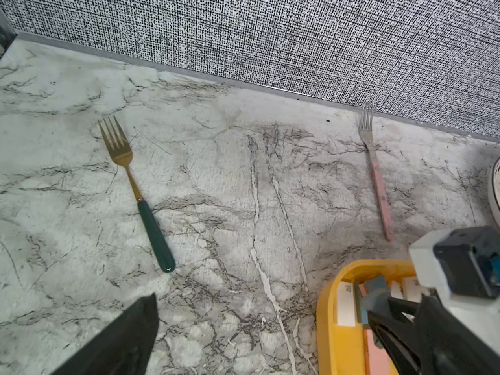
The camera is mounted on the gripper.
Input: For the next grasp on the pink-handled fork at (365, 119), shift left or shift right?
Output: right
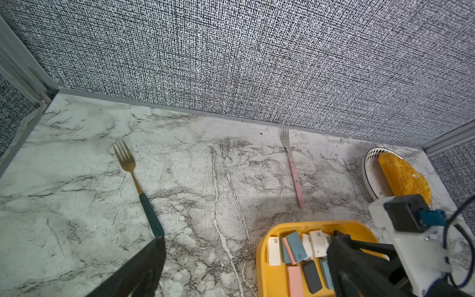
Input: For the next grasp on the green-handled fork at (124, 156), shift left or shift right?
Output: left
